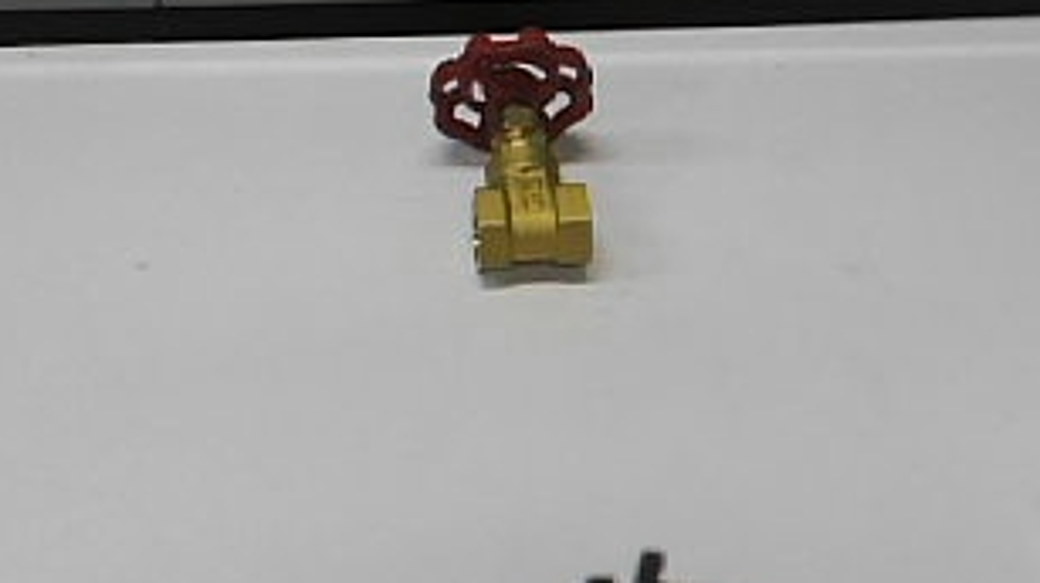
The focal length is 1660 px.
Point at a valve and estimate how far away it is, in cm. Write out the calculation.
Pixel: (513, 96)
Opposite edges: (511, 38), (511, 266)
Size in pixels = 266 - 38 = 228 px
True size ≈ 7.3 cm
Distance from the camera = focal length * true size / size in pixels = 1660 * 7.3 / 228 = 53.1 cm
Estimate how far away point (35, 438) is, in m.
0.444
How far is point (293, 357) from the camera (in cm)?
47.2
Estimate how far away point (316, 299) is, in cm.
49.0
